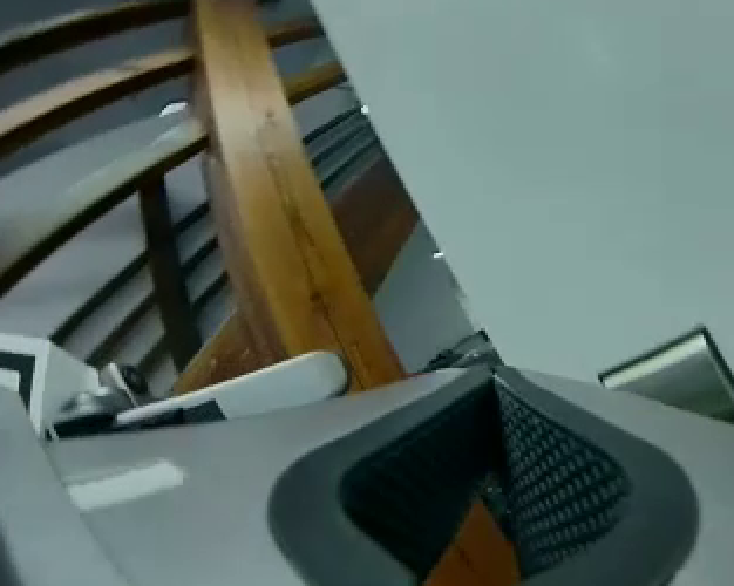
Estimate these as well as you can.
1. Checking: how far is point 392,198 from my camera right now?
94.3 centimeters
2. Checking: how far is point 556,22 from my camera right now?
14.5 centimeters
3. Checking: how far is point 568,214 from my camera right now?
17.6 centimeters
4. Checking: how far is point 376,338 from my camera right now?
56.7 centimeters
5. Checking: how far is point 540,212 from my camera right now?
19.0 centimeters
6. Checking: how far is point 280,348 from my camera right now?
53.3 centimeters
